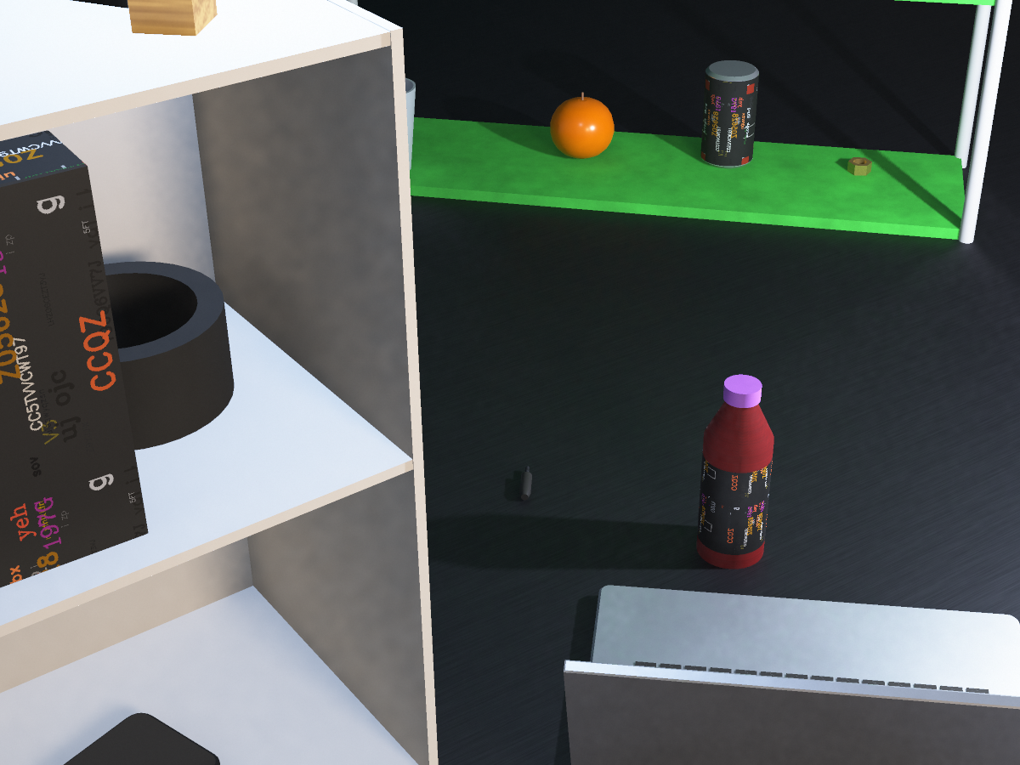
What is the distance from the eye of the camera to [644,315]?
1.68 m

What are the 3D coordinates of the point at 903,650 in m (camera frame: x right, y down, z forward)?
(0.304, 0.207, 1.200)

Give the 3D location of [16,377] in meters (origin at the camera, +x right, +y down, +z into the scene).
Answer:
(-0.191, -0.002, 0.604)

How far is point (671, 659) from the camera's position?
1194 mm

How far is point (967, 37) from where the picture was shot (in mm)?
2418

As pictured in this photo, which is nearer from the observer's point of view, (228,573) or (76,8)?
(76,8)

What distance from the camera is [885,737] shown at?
94.2 cm

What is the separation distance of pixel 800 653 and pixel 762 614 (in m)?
0.05

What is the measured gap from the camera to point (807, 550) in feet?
4.35

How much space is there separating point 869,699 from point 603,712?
0.535 ft

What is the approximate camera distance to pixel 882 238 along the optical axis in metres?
1.83

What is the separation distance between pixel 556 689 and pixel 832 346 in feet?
1.95

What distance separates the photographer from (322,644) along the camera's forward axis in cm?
89.6

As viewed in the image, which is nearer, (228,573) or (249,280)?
(249,280)

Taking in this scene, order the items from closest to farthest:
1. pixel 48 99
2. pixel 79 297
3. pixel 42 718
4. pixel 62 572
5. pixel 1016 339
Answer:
pixel 48 99 → pixel 79 297 → pixel 62 572 → pixel 42 718 → pixel 1016 339

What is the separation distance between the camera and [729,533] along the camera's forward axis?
1.29 meters

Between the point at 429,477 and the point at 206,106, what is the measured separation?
0.68 m
